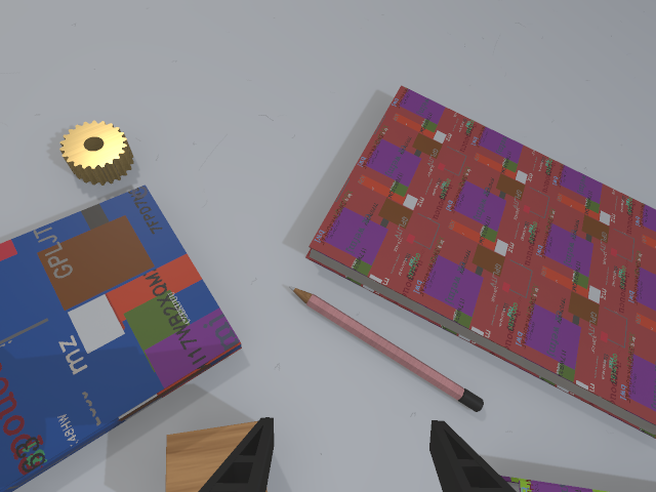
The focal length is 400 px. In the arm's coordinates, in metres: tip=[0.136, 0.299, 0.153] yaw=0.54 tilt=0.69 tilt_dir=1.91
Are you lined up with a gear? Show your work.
Gear: pixel (99, 161)
Spot straight below the gripper: (315, 436)
Offset right in the picture ≈ -0.143 m
Offset up in the picture ≈ 0.151 m
Picture right, in the arm's axes = (cos(yaw), sin(yaw)) = (cos(0.54), sin(0.54)) = (0.858, 0.514)
Picture up, in the arm's axes = (-sin(yaw), cos(yaw)) = (-0.514, 0.858)
Move = offset right × picture right + offset up × picture up = -0.143 × (0.858, 0.514) + 0.151 × (-0.514, 0.858) = (-0.200, 0.056) m
New position = tip + move = (0.136, 0.299) + (-0.200, 0.056) = (-0.064, 0.355) m
Length of the move = √((-0.200)² + 0.056²) = 0.208 m
Lined up (within 0.02 m)? 0.208 ≥ 0.02, so no
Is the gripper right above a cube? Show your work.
Cube: pixel (200, 454)
Spot straight below the gripper: (315, 436)
Offset right in the picture ≈ -0.055 m
Offset up in the picture ≈ -0.009 m
Picture right, in the arm's axes = (cos(yaw), sin(yaw)) = (cos(0.54), sin(0.54)) = (0.858, 0.514)
Picture up, in the arm's axes = (-sin(yaw), cos(yaw)) = (-0.514, 0.858)
Move = offset right × picture right + offset up × picture up = -0.055 × (0.858, 0.514) + (-0.009) × (-0.514, 0.858) = (-0.043, -0.036) m
New position = tip + move = (0.136, 0.299) + (-0.043, -0.036) = (0.093, 0.263) m
Length of the move = √((-0.043)² + (-0.036)²) = 0.056 m
Lined up (within 0.02 m)? 0.056 ≥ 0.02, so no
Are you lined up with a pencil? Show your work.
Pencil: pixel (391, 351)
Spot straight below the gripper: (315, 436)
Offset right in the picture ≈ 0.043 m
Offset up in the picture ≈ 0.046 m
Picture right, in the arm's axes = (cos(yaw), sin(yaw)) = (cos(0.54), sin(0.54)) = (0.858, 0.514)
Picture up, in the arm's axes = (-sin(yaw), cos(yaw)) = (-0.514, 0.858)
Move = offset right × picture right + offset up × picture up = 0.043 × (0.858, 0.514) + 0.046 × (-0.514, 0.858) = (0.013, 0.062) m
New position = tip + move = (0.136, 0.299) + (0.013, 0.062) = (0.149, 0.361) m
Length of the move = √(0.013² + 0.062²) = 0.063 m
Lined up (within 0.02 m)? 0.063 ≥ 0.02, so no
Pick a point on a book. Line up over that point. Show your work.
Book: pixel (96, 329)
Spot straight below the gripper: (315, 436)
Offset right in the picture ≈ -0.119 m
Offset up in the picture ≈ 0.048 m
Picture right, in the arm's axes = (cos(yaw), sin(yaw)) = (cos(0.54), sin(0.54)) = (0.858, 0.514)
Picture up, in the arm's axes = (-sin(yaw), cos(yaw)) = (-0.514, 0.858)
Move = offset right × picture right + offset up × picture up = -0.119 × (0.858, 0.514) + 0.048 × (-0.514, 0.858) = (-0.127, -0.020) m
New position = tip + move = (0.136, 0.299) + (-0.127, -0.020) = (0.009, 0.279) m
Length of the move = √((-0.127)² + (-0.020)²) = 0.129 m
Lined up before moving (within 0.02 m)? 0.129 ≥ 0.02, so no
